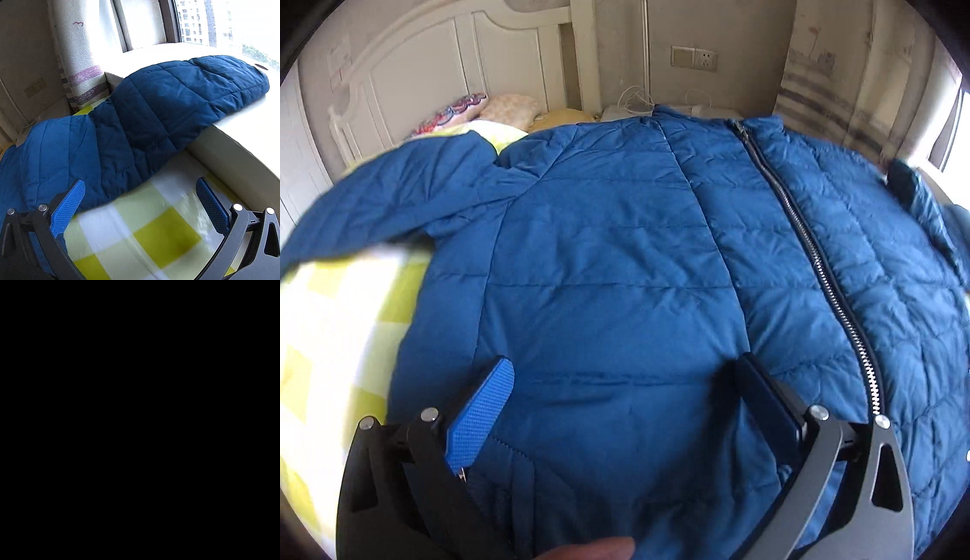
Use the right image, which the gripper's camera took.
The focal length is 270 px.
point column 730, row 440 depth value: 10.2 centimeters.
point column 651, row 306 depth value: 14.5 centimeters.
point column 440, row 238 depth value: 17.6 centimeters.
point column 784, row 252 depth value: 17.0 centimeters.
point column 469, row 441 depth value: 6.8 centimeters.
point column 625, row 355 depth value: 12.9 centimeters.
